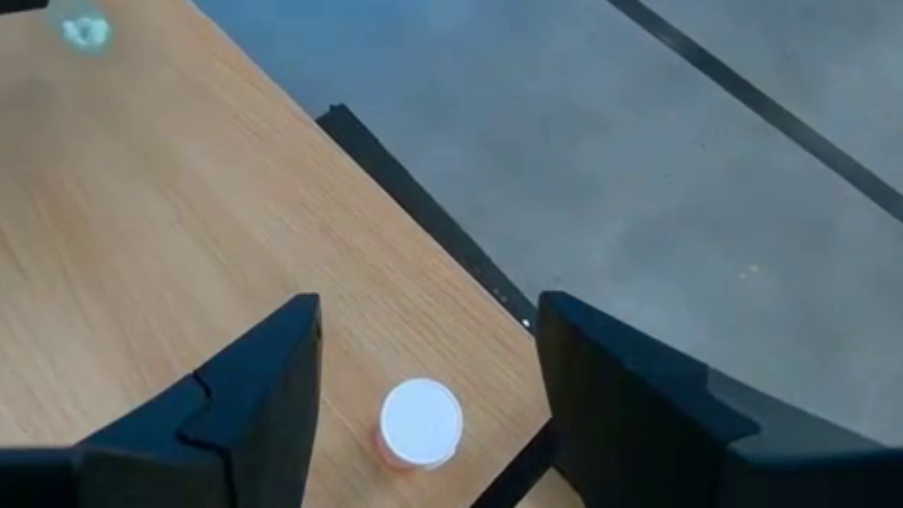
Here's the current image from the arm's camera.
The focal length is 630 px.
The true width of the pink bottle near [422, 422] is 2.7cm.
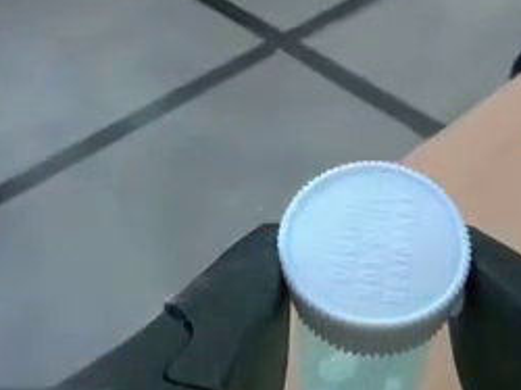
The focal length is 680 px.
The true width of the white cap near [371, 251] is 2.5cm.
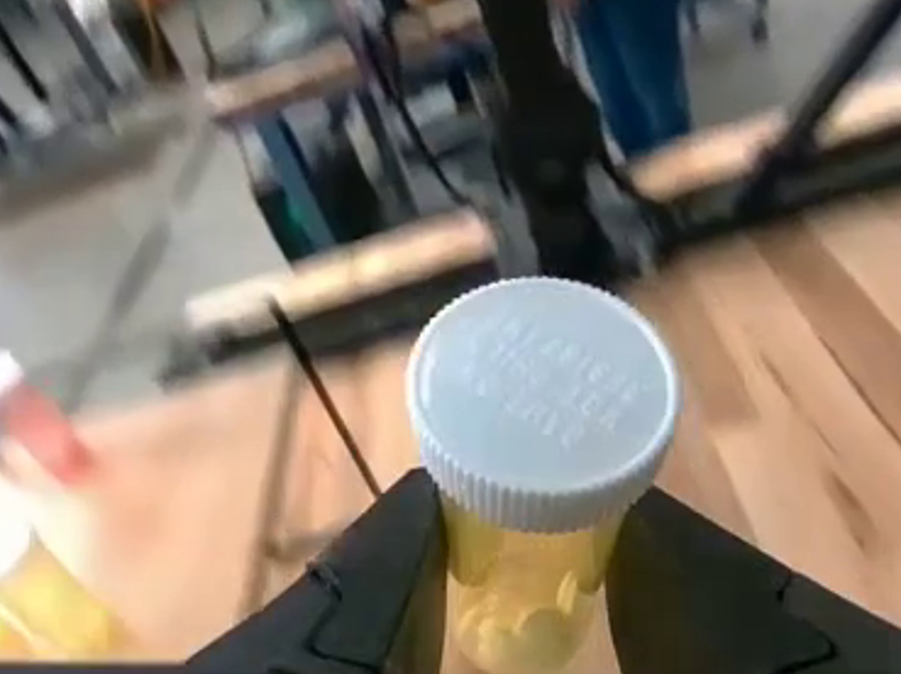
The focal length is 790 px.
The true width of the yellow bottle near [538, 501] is 2.3cm.
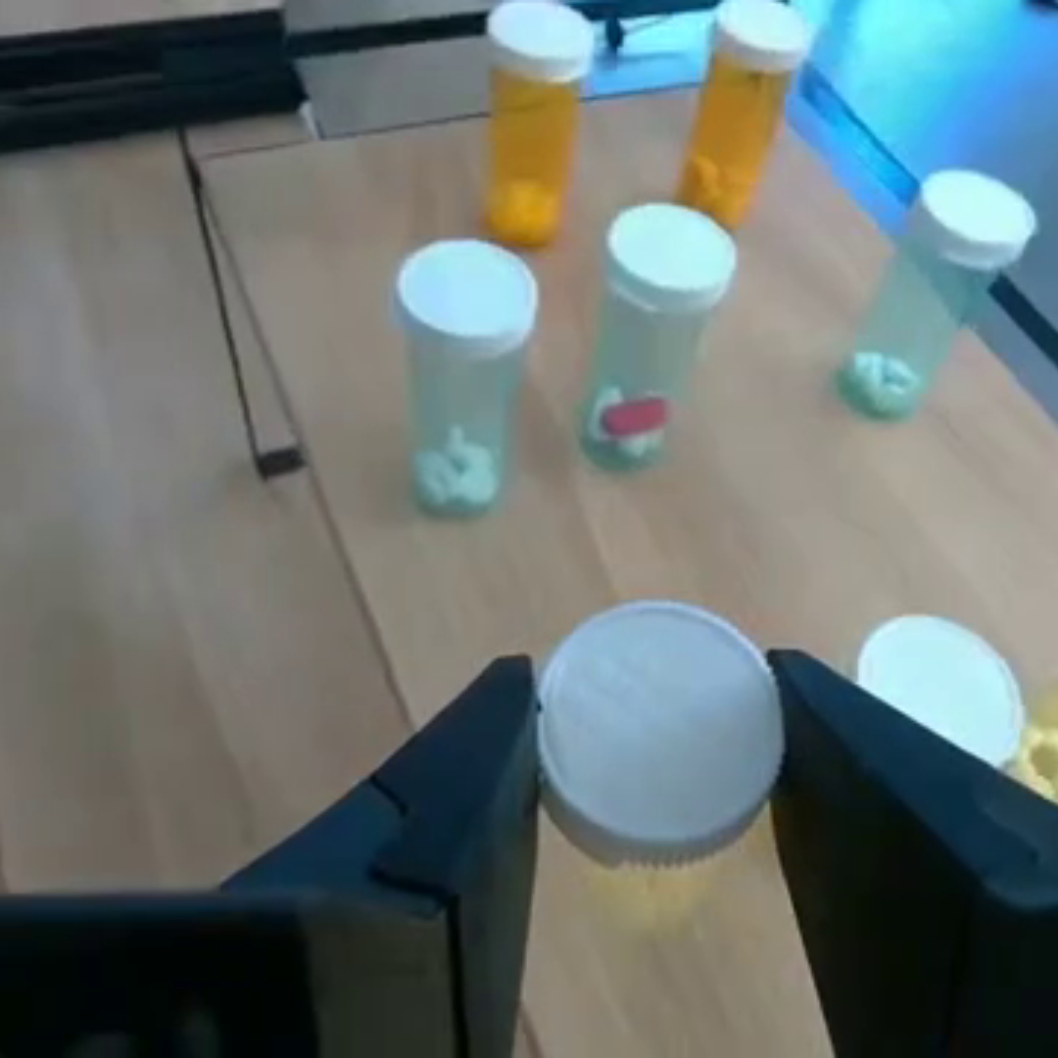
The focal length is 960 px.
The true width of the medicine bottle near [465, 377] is 2.2cm.
